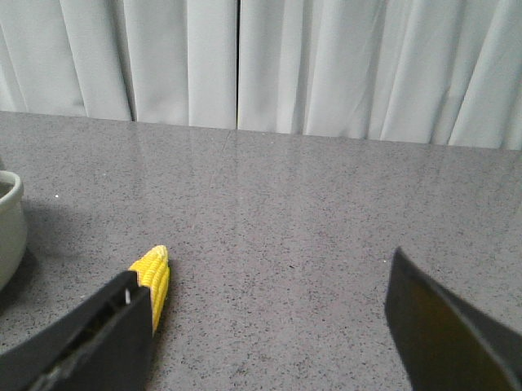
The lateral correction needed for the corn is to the left.
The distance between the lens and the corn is 0.373 m.
